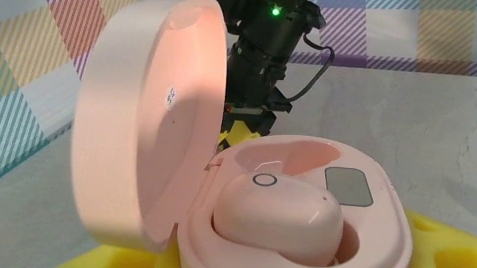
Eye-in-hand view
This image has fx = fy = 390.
Q1. If the lid slid sideways at a constant speed, which way, right or left, would get it out of the photo later?
A1. right

Q2. After rotating this photo by 360 degrees, is the lid to the left or right of the seated earbud seen at (289, 216)?
A2. left

